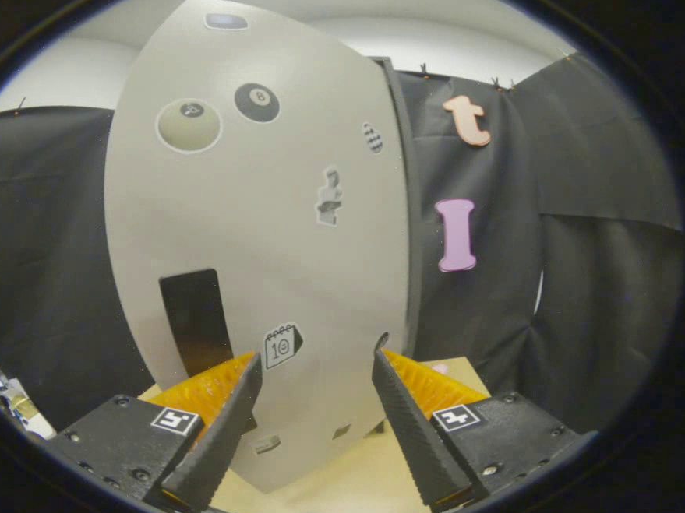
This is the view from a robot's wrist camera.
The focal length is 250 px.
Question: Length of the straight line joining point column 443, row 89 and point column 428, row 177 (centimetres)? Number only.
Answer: 52.0

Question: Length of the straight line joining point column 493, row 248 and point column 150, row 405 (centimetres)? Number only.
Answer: 107.9

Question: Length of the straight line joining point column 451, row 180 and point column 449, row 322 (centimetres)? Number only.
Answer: 65.6

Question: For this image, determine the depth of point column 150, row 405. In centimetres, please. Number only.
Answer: 5.8

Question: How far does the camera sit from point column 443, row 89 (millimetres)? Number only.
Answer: 781

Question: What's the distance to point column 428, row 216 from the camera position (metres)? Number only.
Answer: 0.903

